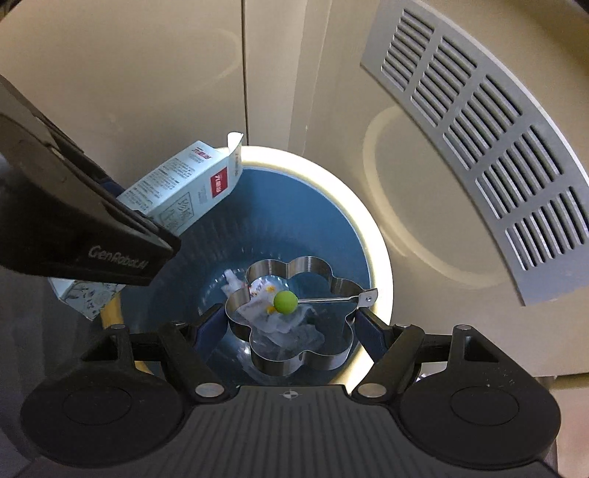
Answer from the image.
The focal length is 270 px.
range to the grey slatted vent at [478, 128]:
5.2 inches
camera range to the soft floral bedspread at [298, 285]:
not in the image
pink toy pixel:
pink toy not found
